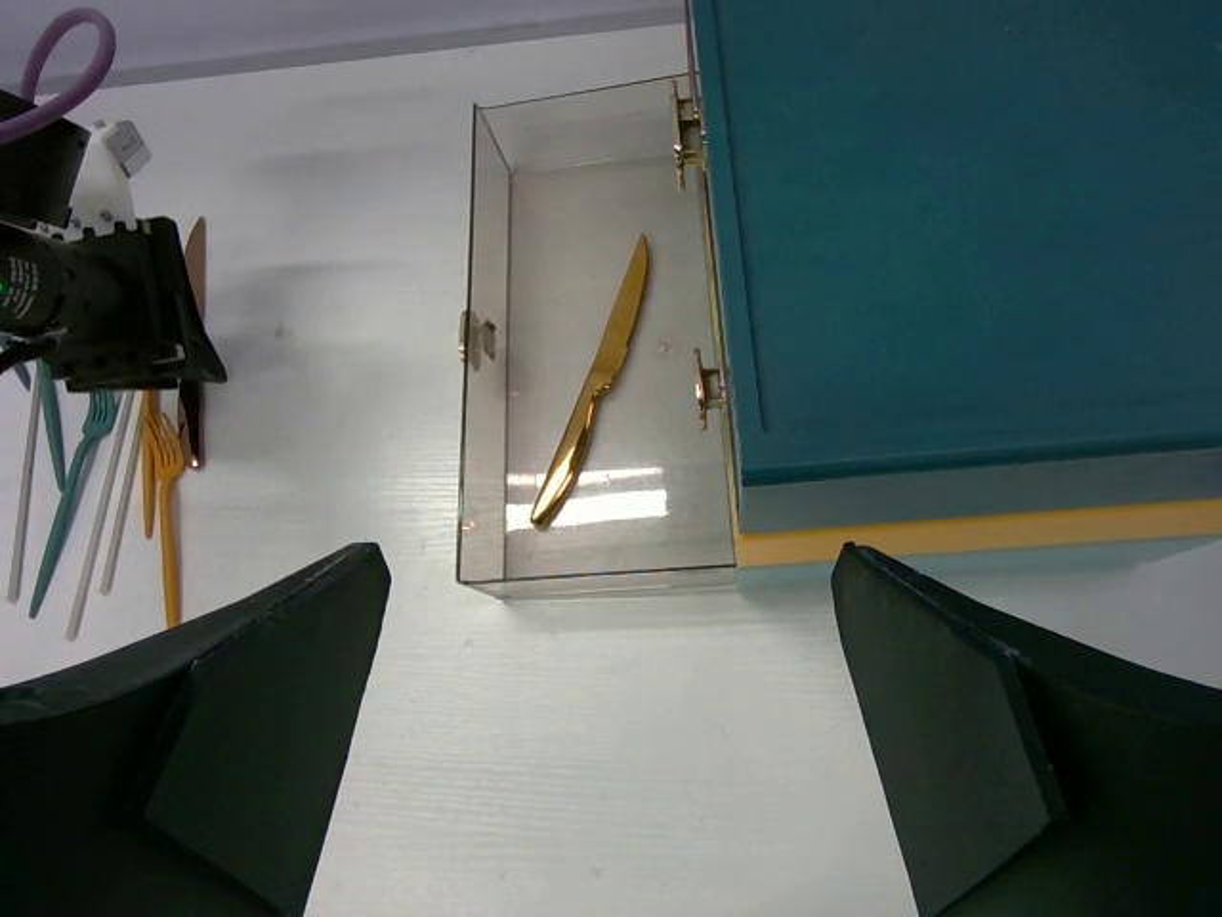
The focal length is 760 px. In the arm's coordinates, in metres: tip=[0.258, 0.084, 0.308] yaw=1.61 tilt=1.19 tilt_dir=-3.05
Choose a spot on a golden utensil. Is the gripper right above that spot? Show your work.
Golden utensil: pixel (613, 348)
Going straight down, the gripper lands at: (686, 661)
Offset right in the image ~ -0.040 m
Offset up in the image ~ 0.201 m
Image right, in the arm's axes = (cos(yaw), sin(yaw)) = (cos(1.61), sin(1.61)) = (-0.039, 0.999)
Image up, in the arm's axes = (-sin(yaw), cos(yaw)) = (-0.999, -0.039)
Move = offset right * image right + offset up * image up = -0.040 * (-0.039, 0.999) + 0.201 * (-0.999, -0.039) = (-0.199, -0.048) m
New position = tip + move = (0.258, 0.084) + (-0.199, -0.048) = (0.059, 0.036) m
Distance to move = sqrt((-0.199)**2 + (-0.048)**2) = 0.205 m
Lined up (within 0.02 m)? 0.205 >= 0.02, so no
